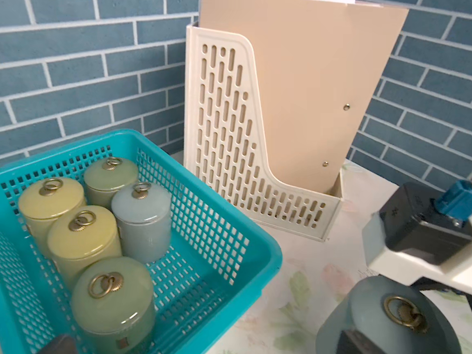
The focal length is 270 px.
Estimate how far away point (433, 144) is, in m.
0.567
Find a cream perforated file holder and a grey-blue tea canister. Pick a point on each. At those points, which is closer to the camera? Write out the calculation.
Cream perforated file holder: at (231, 137), depth ≈ 41.6 cm
Grey-blue tea canister: at (370, 313), depth ≈ 21.9 cm
Comparison: 21.9 < 41.6
Answer: grey-blue tea canister
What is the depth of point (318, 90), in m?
0.362
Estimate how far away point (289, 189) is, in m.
0.423
